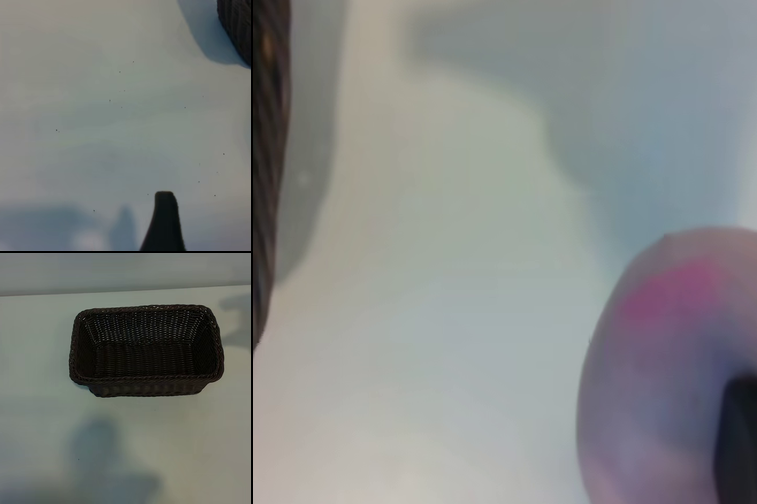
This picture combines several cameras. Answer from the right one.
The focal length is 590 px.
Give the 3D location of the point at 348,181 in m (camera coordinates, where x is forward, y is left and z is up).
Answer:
(0.266, 0.070, 0.032)

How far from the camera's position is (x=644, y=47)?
0.26m

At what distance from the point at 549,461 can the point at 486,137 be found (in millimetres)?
161

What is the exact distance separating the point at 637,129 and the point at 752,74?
0.06 m

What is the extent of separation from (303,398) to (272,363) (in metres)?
0.02

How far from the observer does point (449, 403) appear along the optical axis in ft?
0.95

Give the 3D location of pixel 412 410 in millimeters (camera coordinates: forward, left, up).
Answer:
(290, 45, -77)

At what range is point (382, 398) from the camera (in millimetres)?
288

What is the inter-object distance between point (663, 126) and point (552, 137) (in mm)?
51

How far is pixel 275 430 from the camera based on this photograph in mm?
286

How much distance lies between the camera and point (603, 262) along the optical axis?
10.97 inches

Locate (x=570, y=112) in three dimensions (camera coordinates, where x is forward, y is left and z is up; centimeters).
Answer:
(26.6, -2.9, 6.3)

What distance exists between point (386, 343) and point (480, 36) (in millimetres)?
147

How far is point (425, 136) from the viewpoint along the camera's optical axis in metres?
0.26

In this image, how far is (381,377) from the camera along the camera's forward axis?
28.6 cm

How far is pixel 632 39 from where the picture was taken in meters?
0.26

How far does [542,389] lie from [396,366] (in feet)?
0.23

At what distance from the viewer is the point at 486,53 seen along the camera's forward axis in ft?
0.85
